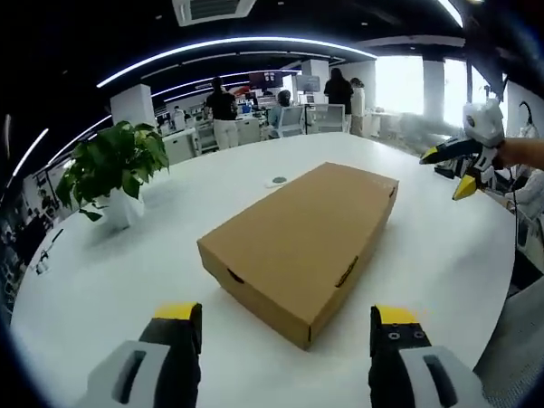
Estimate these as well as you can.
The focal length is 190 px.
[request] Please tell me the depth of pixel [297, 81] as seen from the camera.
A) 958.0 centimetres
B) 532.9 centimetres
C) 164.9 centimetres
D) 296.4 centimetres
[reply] D
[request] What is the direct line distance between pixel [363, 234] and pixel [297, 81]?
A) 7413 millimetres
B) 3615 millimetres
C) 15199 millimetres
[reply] B
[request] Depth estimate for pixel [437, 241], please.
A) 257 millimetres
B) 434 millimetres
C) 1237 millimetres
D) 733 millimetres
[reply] A
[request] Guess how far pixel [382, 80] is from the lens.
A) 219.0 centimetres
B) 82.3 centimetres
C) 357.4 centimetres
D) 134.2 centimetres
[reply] C
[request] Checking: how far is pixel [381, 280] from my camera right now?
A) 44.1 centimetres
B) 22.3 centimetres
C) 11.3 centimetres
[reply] B
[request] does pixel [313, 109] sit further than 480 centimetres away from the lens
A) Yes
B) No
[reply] B
